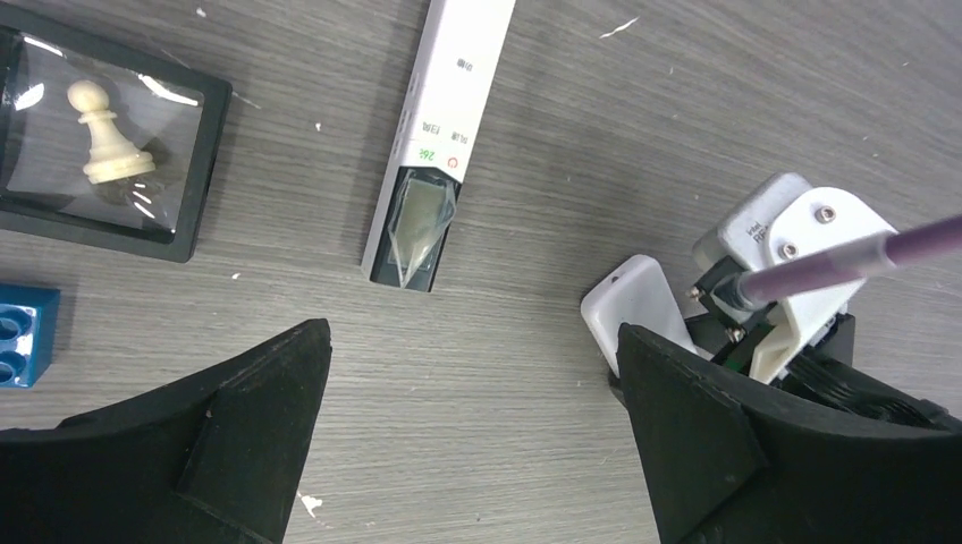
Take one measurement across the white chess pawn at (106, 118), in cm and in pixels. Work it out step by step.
Real span: about 3.0 cm
Endpoints: (99, 86), (121, 178)
Apparent span = sqrt((121 - 99)^2 + (178 - 86)^2) = 95 px
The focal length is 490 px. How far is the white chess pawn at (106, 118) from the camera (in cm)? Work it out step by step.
Distance from the camera = focal length * real span / apparent span = 490 * 3.0 / 95 = 15.5 cm
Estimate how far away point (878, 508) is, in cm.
5.5
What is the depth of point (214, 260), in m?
0.204
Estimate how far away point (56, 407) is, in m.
0.195
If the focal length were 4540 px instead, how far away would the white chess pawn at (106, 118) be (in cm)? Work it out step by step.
Distance from the camera = focal length * real span / apparent span = 4540 * 3.0 / 95 = 143.4 cm
